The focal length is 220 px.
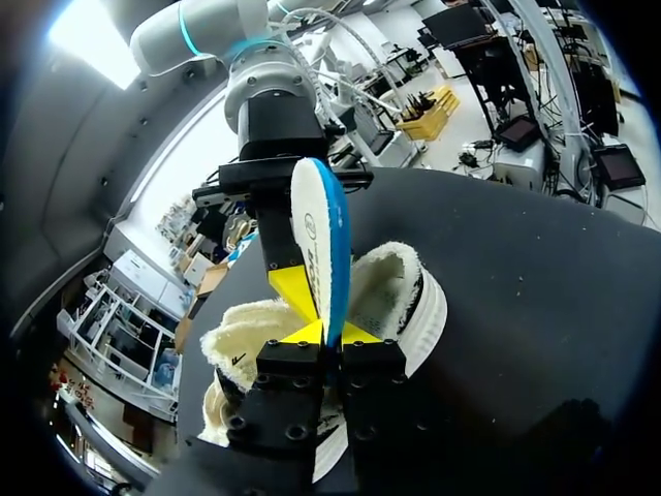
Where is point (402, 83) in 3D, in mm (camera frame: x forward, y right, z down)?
(4485, 1861, -4253)

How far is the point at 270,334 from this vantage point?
0.420 ft

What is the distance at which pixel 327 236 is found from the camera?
0.083m

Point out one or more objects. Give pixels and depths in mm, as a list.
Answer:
- thin insole (310,239): 99 mm

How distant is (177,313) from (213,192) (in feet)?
13.871

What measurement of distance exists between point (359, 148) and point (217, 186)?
1.400 meters

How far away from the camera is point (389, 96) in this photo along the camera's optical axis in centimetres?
247.1

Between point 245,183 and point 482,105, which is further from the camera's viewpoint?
point 482,105

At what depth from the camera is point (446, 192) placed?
0.686ft

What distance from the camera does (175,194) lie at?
146.38 inches

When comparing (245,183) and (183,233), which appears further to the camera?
(183,233)

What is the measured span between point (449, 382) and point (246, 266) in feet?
1.611

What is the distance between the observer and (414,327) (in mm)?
101

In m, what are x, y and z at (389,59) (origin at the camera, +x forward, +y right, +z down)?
(4.068, 1.497, -4.780)

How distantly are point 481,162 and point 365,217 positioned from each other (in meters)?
1.419

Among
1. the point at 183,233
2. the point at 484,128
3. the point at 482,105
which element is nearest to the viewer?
the point at 482,105

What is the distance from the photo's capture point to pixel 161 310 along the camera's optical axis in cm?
282.1

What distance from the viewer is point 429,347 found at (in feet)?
0.328
